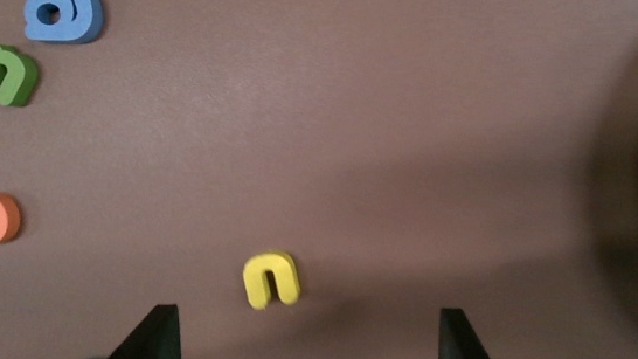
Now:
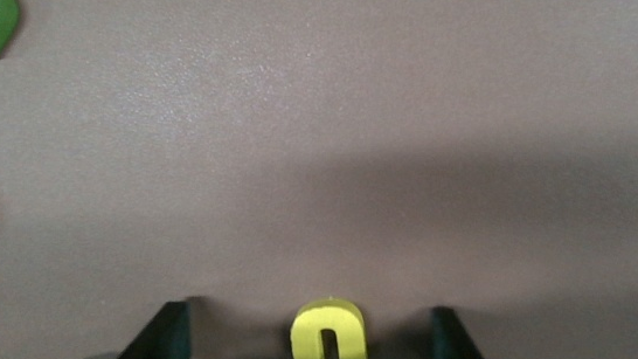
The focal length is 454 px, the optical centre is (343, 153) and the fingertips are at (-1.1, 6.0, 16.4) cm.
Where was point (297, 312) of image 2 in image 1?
[247, 261]
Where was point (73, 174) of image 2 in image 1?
[85, 181]
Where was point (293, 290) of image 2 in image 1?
[244, 249]
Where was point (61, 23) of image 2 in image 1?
[68, 77]
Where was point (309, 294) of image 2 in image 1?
[255, 249]
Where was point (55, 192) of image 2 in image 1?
[74, 194]
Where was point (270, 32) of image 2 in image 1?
[211, 70]
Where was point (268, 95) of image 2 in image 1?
[215, 114]
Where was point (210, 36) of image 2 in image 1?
[172, 77]
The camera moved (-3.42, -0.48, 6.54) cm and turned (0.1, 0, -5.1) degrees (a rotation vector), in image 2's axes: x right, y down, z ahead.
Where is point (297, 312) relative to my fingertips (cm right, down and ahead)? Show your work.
In image 1: (247, 261)
Lens distortion: small
Without the rotation = (247, 261) rotated by (-0.1, 0, 5.1) degrees = (238, 253)
Shift in x = 238 - 297 = -59 px
Pixels from centre = 238 - 343 = -105 px
Depth = (focal length · move right - pixels from centre · move ahead) / shift = (454 · (-3.42) - (-105) · 6.54) / (-59) = (-1552.68 - (-686.7)) / (-59) = -865.98 / (-59) = 14.7 cm
Right of the camera = (x - centre x) · depth / focal length = (297 - 343) · 14.7 / 454 = -1.5 cm
Down from the camera = (y - centre y) · depth / focal length = (312 - 153) · 14.7 / 454 = 5.1 cm
From the fingertips = (right, down, depth) - fingertips = (-1.5, 5.1, 14.7) - (-1.1, 6.0, 16.4) = (-0.4, -0.9, -1.7) cm
Is that point where the fingertips would close? maybe
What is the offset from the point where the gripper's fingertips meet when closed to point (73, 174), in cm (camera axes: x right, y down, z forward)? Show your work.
In image 1: (85, 181)
Lens distortion: small, but the point shifts too little to triangulate reliably
Estimated depth ≈ 15.3 cm
Right of the camera = (x - centre x) · depth / focal length = (73 - 343) · 15.3 / 454 = -9.1 cm
Down from the camera = (y - centre y) · depth / focal length = (174 - 153) · 15.3 / 454 = 0.7 cm
From the fingertips = (right, down, depth) - fingertips = (-9.1, 0.7, 15.3) - (-1.1, 6.0, 16.4) = (-8.0, -5.3, -1.1) cm
Is that point where the fingertips would close? no
